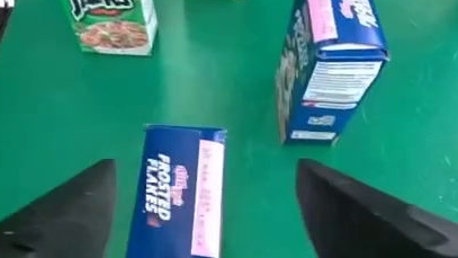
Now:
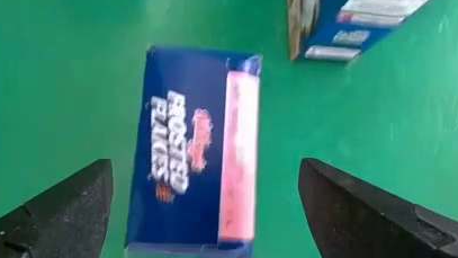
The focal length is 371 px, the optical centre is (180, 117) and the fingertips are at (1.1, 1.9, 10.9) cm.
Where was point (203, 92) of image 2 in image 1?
[182, 154]
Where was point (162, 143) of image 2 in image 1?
[153, 189]
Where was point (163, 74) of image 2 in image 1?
[155, 143]
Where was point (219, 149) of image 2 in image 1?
[193, 192]
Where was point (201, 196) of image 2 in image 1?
[179, 224]
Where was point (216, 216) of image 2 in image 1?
[190, 238]
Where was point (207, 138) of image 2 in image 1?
[184, 184]
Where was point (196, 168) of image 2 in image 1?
[176, 205]
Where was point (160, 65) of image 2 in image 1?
[154, 137]
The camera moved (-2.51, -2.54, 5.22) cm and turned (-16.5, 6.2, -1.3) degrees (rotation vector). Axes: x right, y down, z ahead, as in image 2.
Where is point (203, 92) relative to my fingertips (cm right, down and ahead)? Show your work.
Same point in image 1: (182, 154)
Lens distortion: small
With the camera's turn undone = (182, 154) rotated by (16.5, -6.2, 1.3) degrees = (142, 46)
Disparity in x = 142 - 203 = -61 px
Pixels from centre = 142 - 180 = -38 px
Depth = (focal length * move right - pixels from centre * move ahead) / disparity = (371 * (-2.51) - (-38) * 5.22) / (-61) = (-931.21 - (-198.36)) / (-61) = -732.85 / (-61) = 12.0 cm
Right of the camera = (x - centre x) * depth / focal length = (203 - 180) * 12.0 / 371 = 0.7 cm
Down from the camera = (y - centre y) * depth / focal length = (92 - 117) * 12.0 / 371 = -0.8 cm
Offset = (right, down, depth) - fingertips = (0.7, -0.8, 12.0) - (1.1, 1.9, 10.9) = (-0.4, -2.7, 1.1) cm
Is that point where the fingertips would close? no
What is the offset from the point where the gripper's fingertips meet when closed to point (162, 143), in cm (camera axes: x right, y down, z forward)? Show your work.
Same point in image 1: (153, 189)
Lens distortion: small
With the camera's turn undone = (153, 189) rotated by (16.5, -6.2, 1.3) degrees = (112, 80)
Disparity in y = 80 - 143 = -63 px
Pixels from centre = 80 - 117 = -37 px
Depth = (focal length * move down - pixels from centre * move ahead) / disparity = (371 * (-2.54) - (-37) * 5.22) / (-63) = (-942.34 - (-193.14)) / (-63) = -749.2 / (-63) = 11.9 cm
Right of the camera = (x - centre x) * depth / focal length = (162 - 180) * 11.9 / 371 = -0.6 cm
Down from the camera = (y - centre y) * depth / focal length = (143 - 117) * 11.9 / 371 = 0.8 cm
Offset = (right, down, depth) - fingertips = (-0.6, 0.8, 11.9) - (1.1, 1.9, 10.9) = (-1.7, -1.1, 1.0) cm
Is that point where the fingertips would close? maybe
